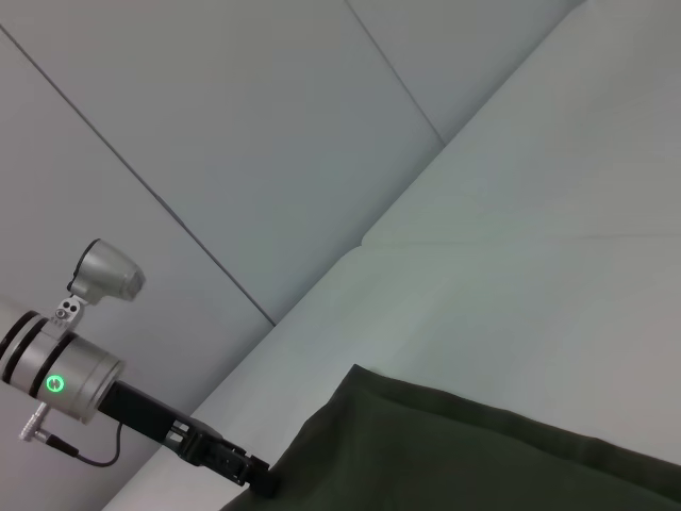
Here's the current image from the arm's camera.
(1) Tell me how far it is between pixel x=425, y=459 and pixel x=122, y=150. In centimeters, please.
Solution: 54.5
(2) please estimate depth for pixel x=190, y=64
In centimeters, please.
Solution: 82.8
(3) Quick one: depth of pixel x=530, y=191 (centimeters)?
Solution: 68.3
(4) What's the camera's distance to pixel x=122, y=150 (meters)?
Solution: 0.795
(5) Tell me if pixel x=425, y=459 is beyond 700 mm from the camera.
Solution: nope
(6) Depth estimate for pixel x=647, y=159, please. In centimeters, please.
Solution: 57.9
